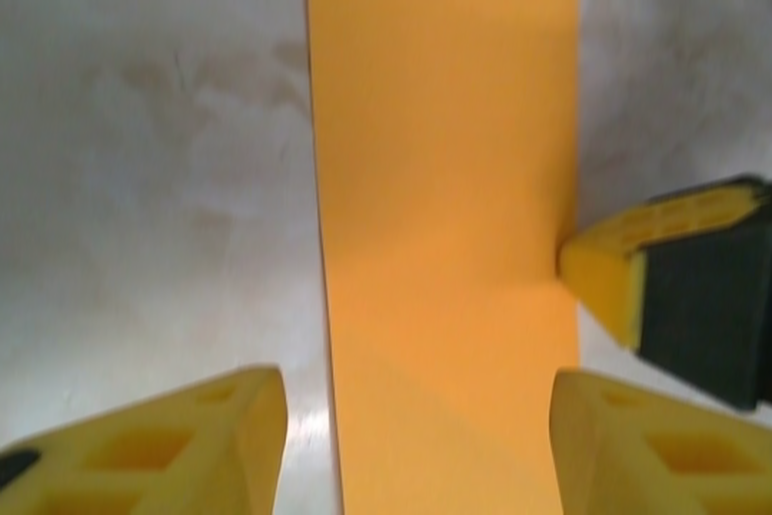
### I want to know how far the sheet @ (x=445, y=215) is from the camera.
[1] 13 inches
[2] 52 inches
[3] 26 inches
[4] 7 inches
4

